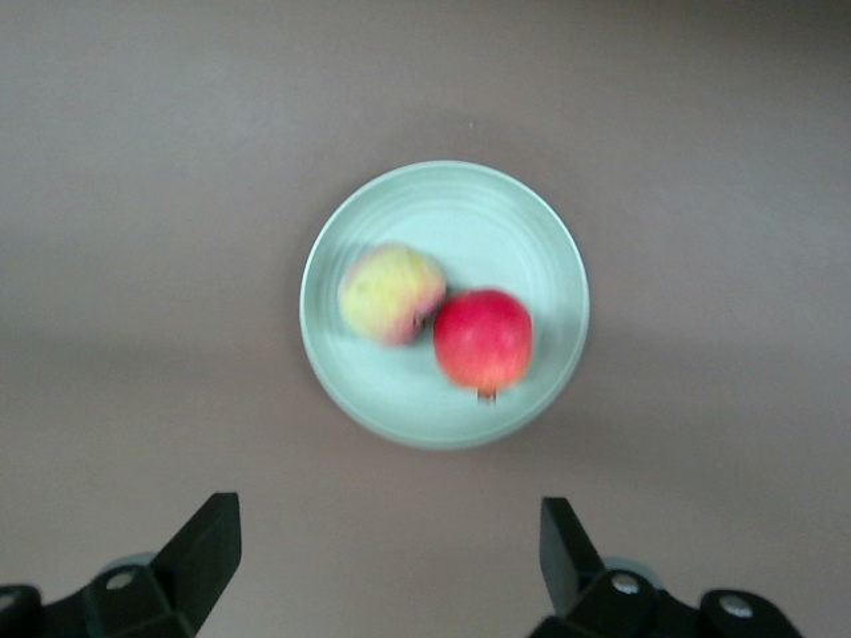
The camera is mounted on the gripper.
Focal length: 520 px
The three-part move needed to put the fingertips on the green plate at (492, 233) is 6 cm right, 10 cm up and 26 cm forward.
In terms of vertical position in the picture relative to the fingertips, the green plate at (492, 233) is further up.
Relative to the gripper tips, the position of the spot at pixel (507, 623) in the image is lower.
